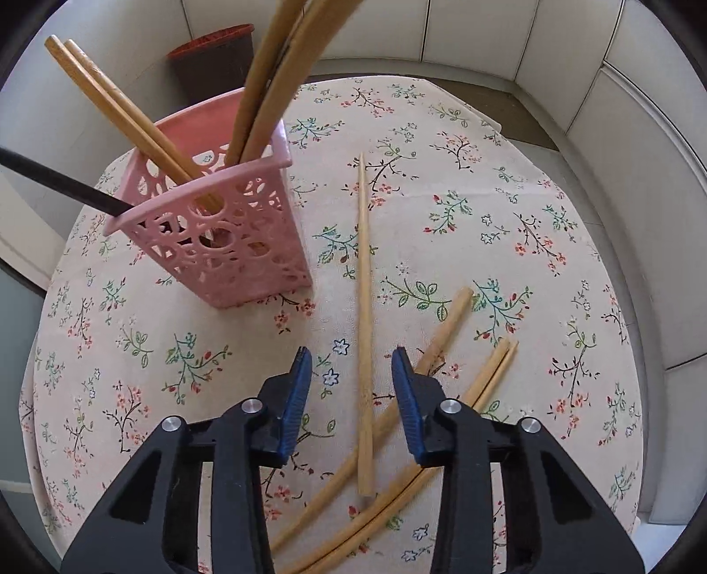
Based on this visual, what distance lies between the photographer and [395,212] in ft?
0.619

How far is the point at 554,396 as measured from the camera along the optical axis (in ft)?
0.436

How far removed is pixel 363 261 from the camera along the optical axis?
0.167 metres

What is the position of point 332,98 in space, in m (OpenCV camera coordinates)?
(-0.022, -0.200, 0.236)

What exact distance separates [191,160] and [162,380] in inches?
5.33

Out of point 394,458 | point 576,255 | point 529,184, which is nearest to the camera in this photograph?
point 394,458

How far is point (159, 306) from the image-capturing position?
0.160 metres

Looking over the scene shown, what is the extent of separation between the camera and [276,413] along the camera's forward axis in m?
0.077

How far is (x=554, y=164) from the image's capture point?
0.611 m

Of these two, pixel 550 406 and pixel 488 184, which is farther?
pixel 488 184

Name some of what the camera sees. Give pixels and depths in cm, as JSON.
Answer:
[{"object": "floral tablecloth", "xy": [486, 210], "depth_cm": 19.1}, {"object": "pink perforated holder", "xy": [220, 229], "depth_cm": 10.0}]

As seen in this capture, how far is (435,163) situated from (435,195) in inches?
1.57

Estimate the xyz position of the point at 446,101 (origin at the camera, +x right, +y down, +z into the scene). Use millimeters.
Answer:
(104, -210, 240)

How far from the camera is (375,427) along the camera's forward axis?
5.16 inches

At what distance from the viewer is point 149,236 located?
0.278 feet

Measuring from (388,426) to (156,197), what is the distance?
147 millimetres

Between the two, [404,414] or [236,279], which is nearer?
[404,414]

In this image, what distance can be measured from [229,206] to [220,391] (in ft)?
0.357
